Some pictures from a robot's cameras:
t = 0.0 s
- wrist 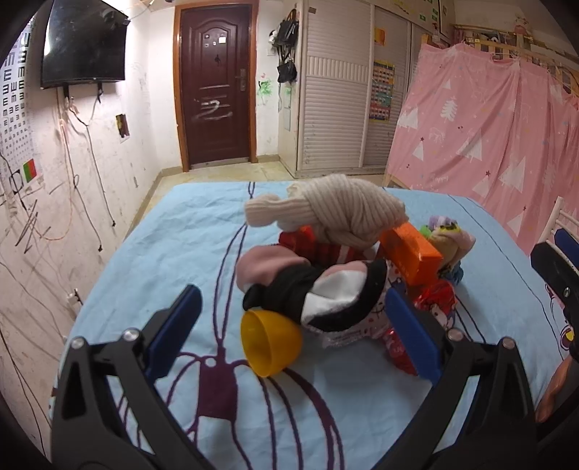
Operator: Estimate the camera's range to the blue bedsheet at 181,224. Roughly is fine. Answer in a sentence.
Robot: Measured from the camera, the blue bedsheet at 181,224 is 10 inches away.
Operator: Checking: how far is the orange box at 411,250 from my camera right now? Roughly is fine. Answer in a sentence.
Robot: In this image, the depth of the orange box at 411,250 is roughly 6 inches.
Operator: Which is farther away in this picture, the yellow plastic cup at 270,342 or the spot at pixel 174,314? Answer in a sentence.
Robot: Of the yellow plastic cup at 270,342 and the spot at pixel 174,314, the more distant from the viewpoint is the yellow plastic cup at 270,342.
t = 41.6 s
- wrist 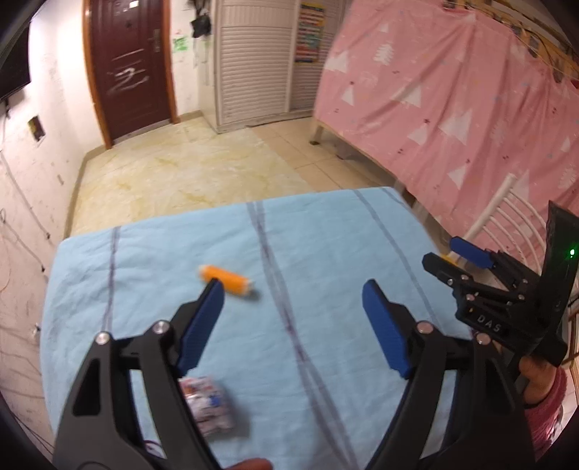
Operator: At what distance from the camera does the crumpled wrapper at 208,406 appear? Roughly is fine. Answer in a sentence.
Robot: Relative to the camera, the crumpled wrapper at 208,406 sits at a depth of 5 inches.
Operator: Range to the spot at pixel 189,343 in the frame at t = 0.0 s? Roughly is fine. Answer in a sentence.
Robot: In camera coordinates, the spot at pixel 189,343 in the frame at t = 0.0 s has a depth of 5 inches.
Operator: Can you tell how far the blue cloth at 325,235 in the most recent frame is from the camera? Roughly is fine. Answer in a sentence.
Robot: Seen from the camera, the blue cloth at 325,235 in the most recent frame lies at a depth of 11 inches.
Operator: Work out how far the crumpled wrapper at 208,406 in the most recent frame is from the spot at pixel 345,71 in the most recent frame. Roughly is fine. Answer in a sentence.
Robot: The direct distance between the crumpled wrapper at 208,406 in the most recent frame and the spot at pixel 345,71 in the most recent frame works out to 70 inches.
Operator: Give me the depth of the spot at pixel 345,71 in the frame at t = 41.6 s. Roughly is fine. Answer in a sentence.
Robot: The spot at pixel 345,71 in the frame at t = 41.6 s lies at roughly 51 inches from the camera.
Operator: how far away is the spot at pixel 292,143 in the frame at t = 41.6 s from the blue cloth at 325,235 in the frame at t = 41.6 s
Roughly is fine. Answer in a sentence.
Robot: distance from the blue cloth at 325,235 in the frame at t = 41.6 s to the spot at pixel 292,143 in the frame at t = 41.6 s is roughly 70 inches
